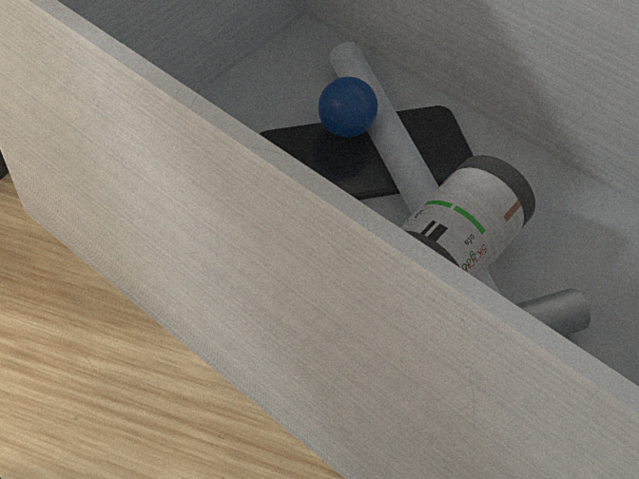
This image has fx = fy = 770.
For this image, determine the depth of the surface at (280, 181). In millimeters, please.
approximately 278 millimeters

Of the surface at (35, 431) and the ball at (347, 106), which has the smaller depth?
the surface at (35, 431)

depth of the surface at (479, 466)
In millimeters, please.
approximately 316 millimeters

Does the surface at (423, 20) fall at a range of less than 300 millimeters from the camera? Return a boolean.
false

If I'm looking through this camera, how far away is the surface at (337, 54)? In millimeters, please.
approximately 603 millimeters

Tell me which of the surface at (551, 457) and the surface at (509, 82) is more distant from the lens.
the surface at (509, 82)

Based on this photo, what's the distance between the surface at (337, 54) and the surface at (551, 457)? In millimeters, please.
approximately 400 millimeters

